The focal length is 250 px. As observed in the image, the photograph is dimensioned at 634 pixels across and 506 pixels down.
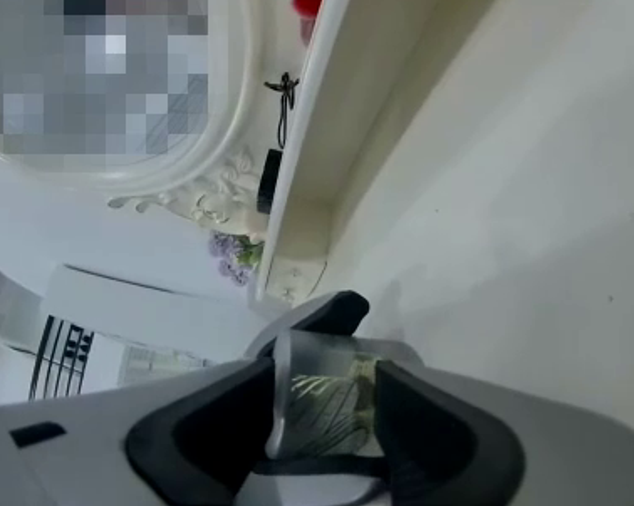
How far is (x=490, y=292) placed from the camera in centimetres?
9.2

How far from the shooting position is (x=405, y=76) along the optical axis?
0.190 meters

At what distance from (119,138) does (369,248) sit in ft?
1.352

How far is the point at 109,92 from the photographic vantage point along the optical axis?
25.6 centimetres

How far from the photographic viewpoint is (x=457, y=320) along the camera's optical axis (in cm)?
10.7

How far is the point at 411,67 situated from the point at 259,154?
0.205m

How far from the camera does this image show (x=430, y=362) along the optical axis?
11.9 cm

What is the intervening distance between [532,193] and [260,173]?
1.050 feet

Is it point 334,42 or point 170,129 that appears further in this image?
point 170,129

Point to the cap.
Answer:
(326, 404)

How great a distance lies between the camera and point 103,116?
28.6cm

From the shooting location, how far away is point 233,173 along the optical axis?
0.341m

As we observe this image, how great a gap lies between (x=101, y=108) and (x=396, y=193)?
1.395 feet

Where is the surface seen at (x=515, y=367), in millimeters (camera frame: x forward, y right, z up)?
(73, 71, -42)

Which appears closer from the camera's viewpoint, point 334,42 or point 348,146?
point 334,42

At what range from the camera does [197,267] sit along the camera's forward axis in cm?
74.5

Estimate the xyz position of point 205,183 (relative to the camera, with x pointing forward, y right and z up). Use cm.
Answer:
(35.9, -17.1, 10.5)

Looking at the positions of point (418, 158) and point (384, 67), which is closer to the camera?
point (418, 158)
